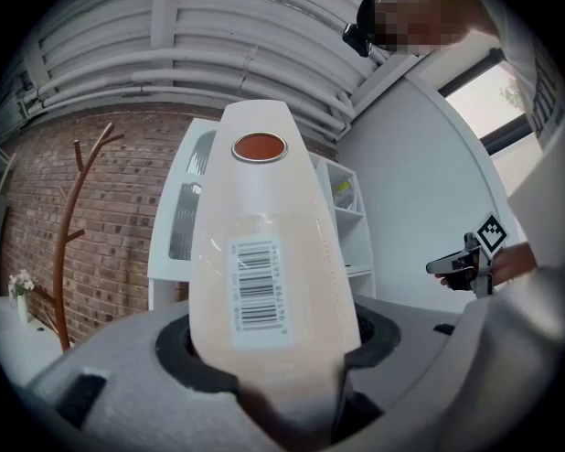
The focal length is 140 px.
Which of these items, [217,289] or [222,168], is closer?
[217,289]

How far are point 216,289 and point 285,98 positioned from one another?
1.303 metres

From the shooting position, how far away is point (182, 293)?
1.775ft

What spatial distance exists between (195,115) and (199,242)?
4.310 ft

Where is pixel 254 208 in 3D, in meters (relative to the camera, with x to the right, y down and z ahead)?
(-0.018, -0.011, 0.086)

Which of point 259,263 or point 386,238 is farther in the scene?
point 386,238

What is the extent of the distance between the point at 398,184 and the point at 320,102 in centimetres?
118.0

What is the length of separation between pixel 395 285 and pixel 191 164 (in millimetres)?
1366

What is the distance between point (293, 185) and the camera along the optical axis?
3.69 inches

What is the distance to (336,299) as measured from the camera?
0.065 metres

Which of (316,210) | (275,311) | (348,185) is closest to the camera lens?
(275,311)

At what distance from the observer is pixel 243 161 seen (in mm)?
101

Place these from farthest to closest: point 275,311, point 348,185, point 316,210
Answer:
point 348,185
point 316,210
point 275,311

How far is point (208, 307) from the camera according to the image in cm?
6.0

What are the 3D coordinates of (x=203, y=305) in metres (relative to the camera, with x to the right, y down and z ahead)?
(-0.041, 0.042, 0.060)

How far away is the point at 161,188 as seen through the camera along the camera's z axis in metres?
0.609

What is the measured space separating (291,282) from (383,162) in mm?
1391

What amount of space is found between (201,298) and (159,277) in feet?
1.269

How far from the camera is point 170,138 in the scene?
684 millimetres

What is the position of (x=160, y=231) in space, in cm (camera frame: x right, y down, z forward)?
(-35.3, 1.5, 32.1)

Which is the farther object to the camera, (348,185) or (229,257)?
(348,185)

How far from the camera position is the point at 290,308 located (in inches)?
2.43

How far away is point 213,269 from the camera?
69mm
